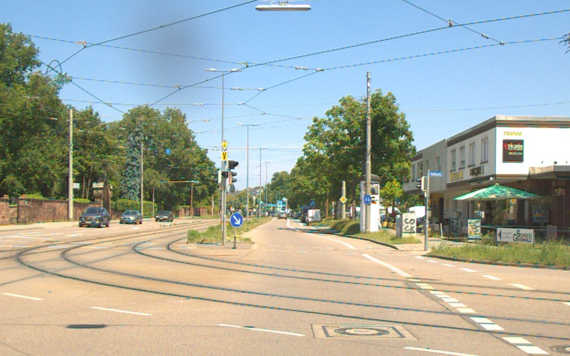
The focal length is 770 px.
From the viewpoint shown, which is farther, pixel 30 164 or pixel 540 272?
pixel 30 164

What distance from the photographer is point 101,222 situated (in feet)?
215

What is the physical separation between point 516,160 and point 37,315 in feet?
127

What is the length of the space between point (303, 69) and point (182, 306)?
39.1 feet

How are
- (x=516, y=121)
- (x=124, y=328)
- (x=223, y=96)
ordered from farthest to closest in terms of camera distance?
(x=223, y=96), (x=516, y=121), (x=124, y=328)

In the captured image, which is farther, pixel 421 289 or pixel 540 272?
pixel 540 272

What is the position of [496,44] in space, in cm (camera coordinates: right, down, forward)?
(546, -327, 1979)

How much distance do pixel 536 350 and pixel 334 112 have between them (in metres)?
53.7

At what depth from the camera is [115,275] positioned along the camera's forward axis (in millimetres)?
17657

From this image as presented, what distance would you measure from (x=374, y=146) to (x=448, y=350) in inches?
2076

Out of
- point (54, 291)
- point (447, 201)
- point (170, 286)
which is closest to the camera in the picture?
point (54, 291)

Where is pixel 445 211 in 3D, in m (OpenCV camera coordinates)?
(14.37, 2.86, 68.42)

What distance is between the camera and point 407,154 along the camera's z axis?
6156 cm

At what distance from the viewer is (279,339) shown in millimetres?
8717

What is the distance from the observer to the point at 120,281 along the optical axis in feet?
53.4

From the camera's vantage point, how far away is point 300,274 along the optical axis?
18.8 meters

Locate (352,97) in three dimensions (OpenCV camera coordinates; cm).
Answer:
(604, -682, 6844)

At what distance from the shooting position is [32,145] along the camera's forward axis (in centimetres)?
8084

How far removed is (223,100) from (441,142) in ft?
63.7

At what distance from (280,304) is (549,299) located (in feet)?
16.7

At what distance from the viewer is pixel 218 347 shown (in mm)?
8162

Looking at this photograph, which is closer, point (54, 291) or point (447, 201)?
point (54, 291)

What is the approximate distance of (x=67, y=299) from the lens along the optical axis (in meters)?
12.7
